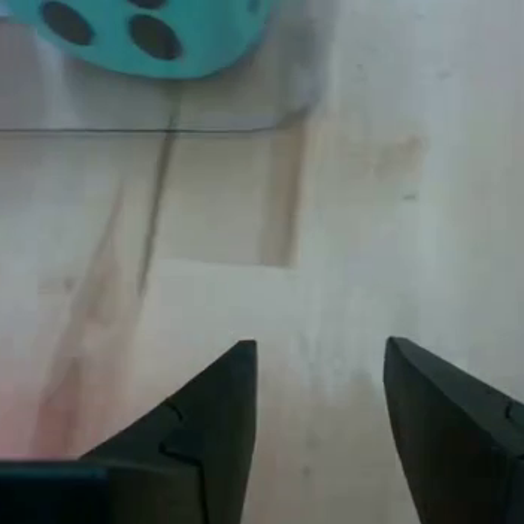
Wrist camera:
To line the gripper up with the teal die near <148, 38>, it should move 48 mm to the left and 72 mm up.
